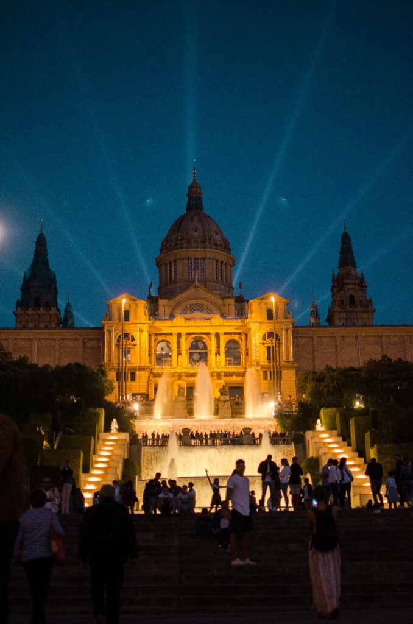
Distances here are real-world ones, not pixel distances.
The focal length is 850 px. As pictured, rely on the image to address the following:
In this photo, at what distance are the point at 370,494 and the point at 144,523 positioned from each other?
586 inches

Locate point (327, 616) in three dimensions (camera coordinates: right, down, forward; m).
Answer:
(1.70, 4.28, 11.94)

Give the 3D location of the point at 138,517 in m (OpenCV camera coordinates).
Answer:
(-1.82, 5.51, 22.77)

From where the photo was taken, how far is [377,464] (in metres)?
26.2

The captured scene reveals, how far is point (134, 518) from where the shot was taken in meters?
22.5

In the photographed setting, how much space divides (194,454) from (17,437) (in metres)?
38.1

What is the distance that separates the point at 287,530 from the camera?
19828mm

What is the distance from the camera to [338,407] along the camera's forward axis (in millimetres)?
51156

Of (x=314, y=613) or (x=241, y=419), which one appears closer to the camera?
(x=314, y=613)

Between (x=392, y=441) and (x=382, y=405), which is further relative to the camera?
(x=382, y=405)

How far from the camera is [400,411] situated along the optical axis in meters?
41.5

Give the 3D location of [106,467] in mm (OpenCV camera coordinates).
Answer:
(-4715, 7340, 40219)

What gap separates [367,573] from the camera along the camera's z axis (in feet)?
50.8

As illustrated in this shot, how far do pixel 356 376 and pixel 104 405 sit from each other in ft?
65.7

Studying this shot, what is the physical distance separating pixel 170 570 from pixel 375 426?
27.6 meters

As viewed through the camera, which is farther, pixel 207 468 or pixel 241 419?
pixel 241 419

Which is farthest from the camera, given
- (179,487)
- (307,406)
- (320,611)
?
(307,406)

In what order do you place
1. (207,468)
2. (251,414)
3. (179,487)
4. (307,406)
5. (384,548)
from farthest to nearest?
(251,414), (307,406), (207,468), (179,487), (384,548)

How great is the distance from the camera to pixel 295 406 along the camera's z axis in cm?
6681

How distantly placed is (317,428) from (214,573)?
114 ft

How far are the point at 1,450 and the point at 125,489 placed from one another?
59.3 ft

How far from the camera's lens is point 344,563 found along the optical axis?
15.8 m

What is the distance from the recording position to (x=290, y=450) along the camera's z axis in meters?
47.1
